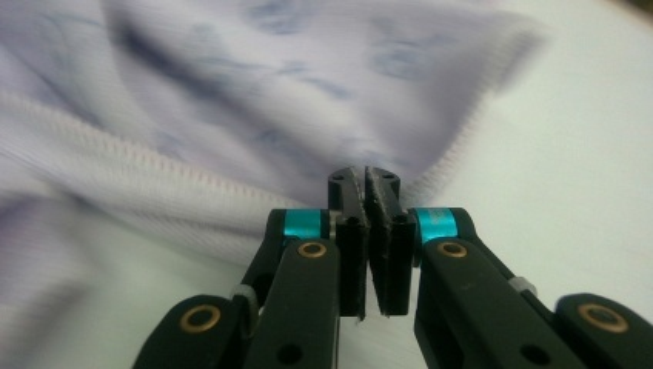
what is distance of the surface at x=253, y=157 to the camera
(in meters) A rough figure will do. 0.11 meters
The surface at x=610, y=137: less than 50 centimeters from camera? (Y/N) Y
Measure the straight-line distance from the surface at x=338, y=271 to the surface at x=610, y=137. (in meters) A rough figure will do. 0.20 meters
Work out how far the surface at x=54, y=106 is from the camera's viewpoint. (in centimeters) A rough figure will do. 10 centimeters
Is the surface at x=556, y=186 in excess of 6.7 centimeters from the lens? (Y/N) Y
